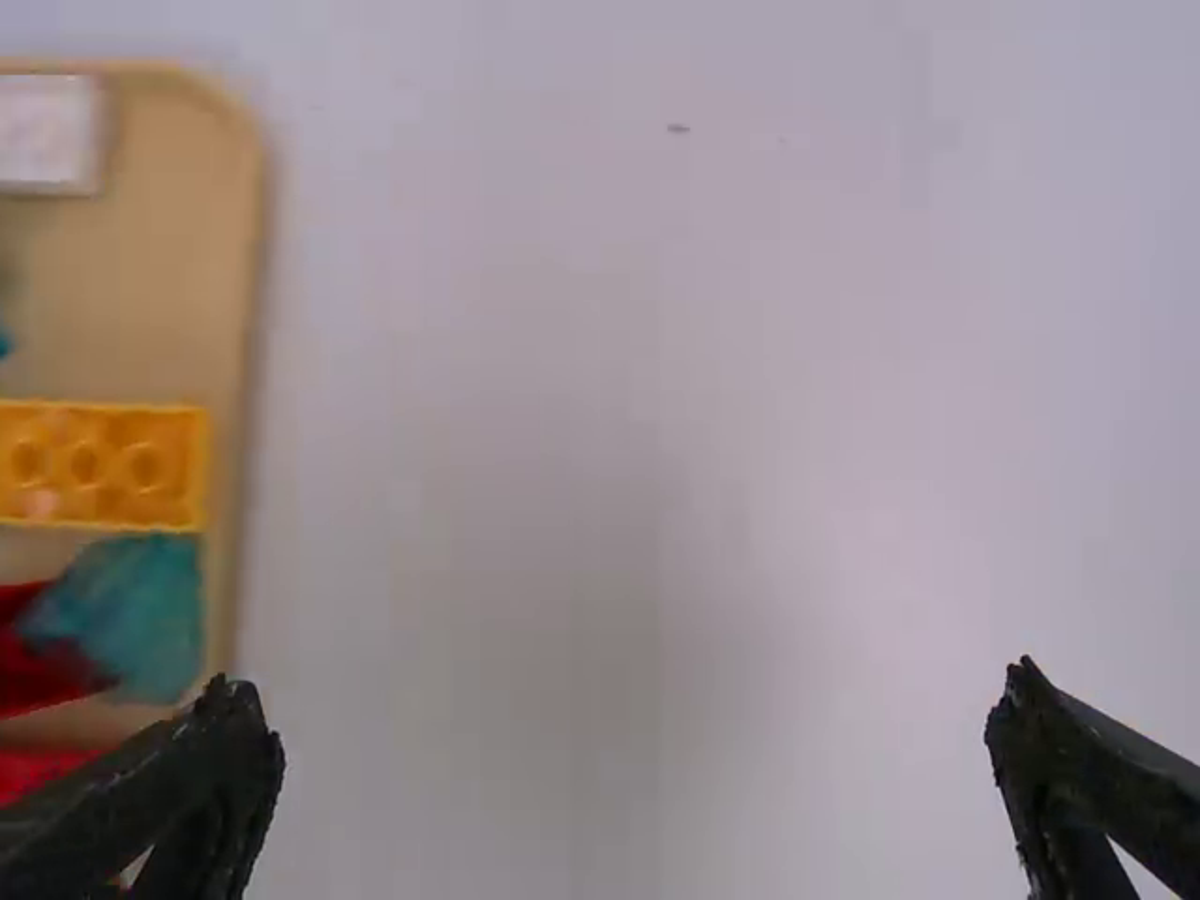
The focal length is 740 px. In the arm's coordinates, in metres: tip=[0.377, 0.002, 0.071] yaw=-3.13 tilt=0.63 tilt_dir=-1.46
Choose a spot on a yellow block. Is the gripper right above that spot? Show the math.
Yellow block: pixel (105, 467)
Where the gripper would land: (645, 651)
Gap right in the image ≈ -0.135 m
Gap up in the image ≈ 0.047 m
Image right, in the arm's axes = (cos(yaw), sin(yaw)) = (cos(-3.13), sin(-3.13)) = (-1.000, -0.012)
Image up, in the arm's axes = (-sin(yaw), cos(yaw)) = (0.012, -1.000)
Move = gap right × image right + gap up × image up = -0.135 × (-1.000, -0.012) + 0.047 × (0.012, -1.000) = (0.136, -0.045) m
New position = tip + move = (0.377, 0.002) + (0.136, -0.045) = (0.513, -0.043) m
Length of the move = √(0.136² + (-0.045)²) = 0.143 m
Lined up (within 0.02 m)? 0.143 ≥ 0.02, so no
